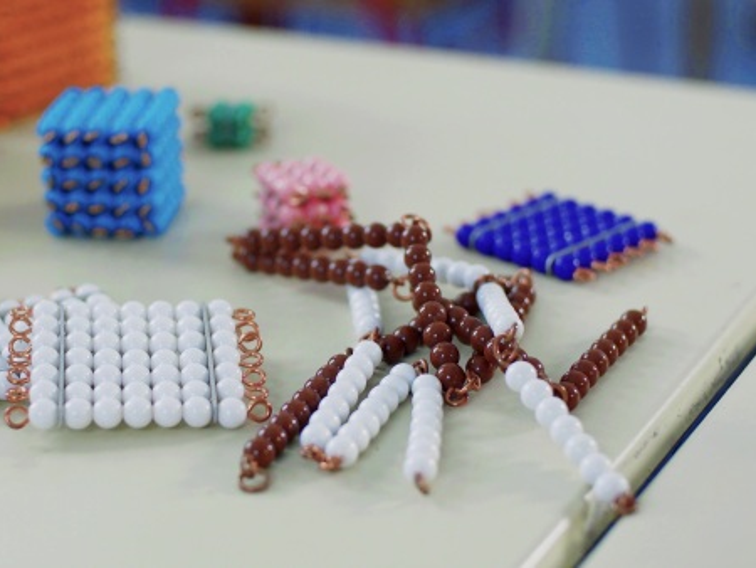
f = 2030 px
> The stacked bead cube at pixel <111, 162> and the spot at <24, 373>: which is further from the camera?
stacked bead cube at pixel <111, 162>
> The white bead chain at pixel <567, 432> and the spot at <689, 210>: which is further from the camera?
spot at <689, 210>
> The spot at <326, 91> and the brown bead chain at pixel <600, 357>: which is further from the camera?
spot at <326, 91>
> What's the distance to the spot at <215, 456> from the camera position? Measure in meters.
0.528
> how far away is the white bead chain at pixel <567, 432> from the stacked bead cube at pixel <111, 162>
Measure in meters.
0.188
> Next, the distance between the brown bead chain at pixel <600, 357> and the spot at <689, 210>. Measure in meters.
0.133
